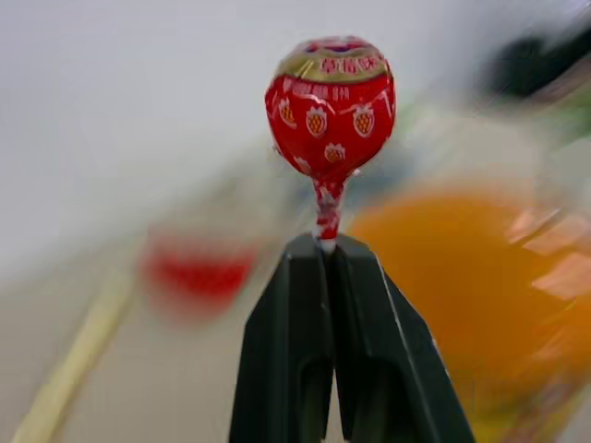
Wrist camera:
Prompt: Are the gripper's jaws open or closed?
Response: Closed

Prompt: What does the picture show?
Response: A dark gripper holds a red wrapped lollipop with strawberry pictures on it, in front of a blurry background with orange, red and yellowish objects.

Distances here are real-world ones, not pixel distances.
Prompt: how far apart pixel column 362, row 101 and pixel column 372, row 300
Response: 1.6 in.

Prompt: From the camera, how far is the red lollipop at column 331, row 105?
Response: 2.9 in.

Prompt: At what distance from the camera does pixel column 331, row 246 appear?
Response: 3.4 in.

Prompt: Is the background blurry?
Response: Yes, the background is out of focus.

